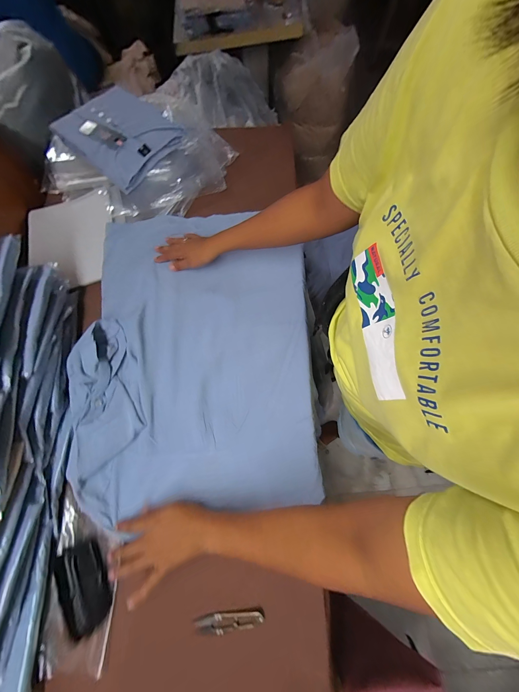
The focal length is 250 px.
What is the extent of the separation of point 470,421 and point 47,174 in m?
0.929

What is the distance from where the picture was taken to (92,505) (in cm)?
40.2

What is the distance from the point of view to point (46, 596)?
364mm

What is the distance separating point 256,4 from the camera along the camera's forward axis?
38.43 inches

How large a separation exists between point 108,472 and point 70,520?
0.295 ft

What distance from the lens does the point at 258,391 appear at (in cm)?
47.0

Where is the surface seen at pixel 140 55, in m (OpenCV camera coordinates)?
(-0.628, -1.531, 1.310)

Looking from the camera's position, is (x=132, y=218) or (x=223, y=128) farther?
(x=223, y=128)

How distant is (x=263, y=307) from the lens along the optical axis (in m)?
0.520

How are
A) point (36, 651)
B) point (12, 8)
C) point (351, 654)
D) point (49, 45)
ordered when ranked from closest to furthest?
1. point (36, 651)
2. point (351, 654)
3. point (49, 45)
4. point (12, 8)

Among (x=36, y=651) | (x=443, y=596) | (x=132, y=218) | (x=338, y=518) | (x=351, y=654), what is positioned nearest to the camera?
(x=443, y=596)

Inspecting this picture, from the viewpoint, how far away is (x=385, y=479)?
3.925 feet

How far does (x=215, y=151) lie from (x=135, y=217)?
0.878 ft

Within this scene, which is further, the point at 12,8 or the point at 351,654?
the point at 12,8

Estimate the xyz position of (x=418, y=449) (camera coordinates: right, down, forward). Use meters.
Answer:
(0.137, 0.089, 0.215)

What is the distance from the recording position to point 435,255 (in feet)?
0.588

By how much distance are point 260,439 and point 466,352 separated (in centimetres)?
34.2

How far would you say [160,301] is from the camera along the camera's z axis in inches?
20.41

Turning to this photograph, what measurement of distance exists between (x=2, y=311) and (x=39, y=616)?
1.442 ft

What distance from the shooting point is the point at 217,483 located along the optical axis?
0.399 meters

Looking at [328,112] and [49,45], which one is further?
[328,112]

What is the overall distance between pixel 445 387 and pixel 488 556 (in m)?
0.096

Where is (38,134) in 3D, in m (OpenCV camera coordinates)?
(-0.604, -0.577, 0.680)
